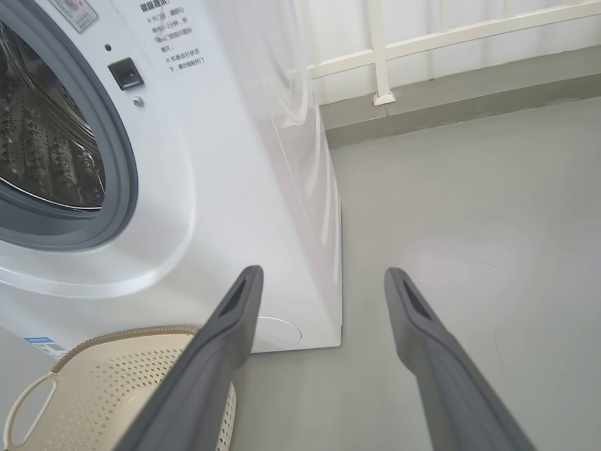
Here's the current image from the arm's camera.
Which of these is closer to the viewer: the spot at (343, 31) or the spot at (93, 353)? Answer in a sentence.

Out of the spot at (343, 31) and the spot at (93, 353), closest to the camera is the spot at (93, 353).

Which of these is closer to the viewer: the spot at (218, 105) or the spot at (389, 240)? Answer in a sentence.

Out of the spot at (218, 105) and the spot at (389, 240), closest to the camera is the spot at (218, 105).

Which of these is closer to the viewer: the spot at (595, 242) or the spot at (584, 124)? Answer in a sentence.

Out of the spot at (595, 242) and the spot at (584, 124), closest to the camera is the spot at (595, 242).

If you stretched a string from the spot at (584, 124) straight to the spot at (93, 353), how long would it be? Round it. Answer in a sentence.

From the spot at (584, 124) to the spot at (93, 353) it is 48 inches.

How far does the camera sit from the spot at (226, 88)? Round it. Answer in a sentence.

The spot at (226, 88) is at a depth of 10 inches.

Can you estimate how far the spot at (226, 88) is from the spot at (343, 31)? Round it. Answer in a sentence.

The straight-line distance between the spot at (343, 31) and the spot at (226, 88) is 35 inches.

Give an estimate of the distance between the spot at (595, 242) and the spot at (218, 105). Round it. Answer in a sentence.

As the crow flies, the spot at (595, 242) to the spot at (218, 105) is 26 inches.

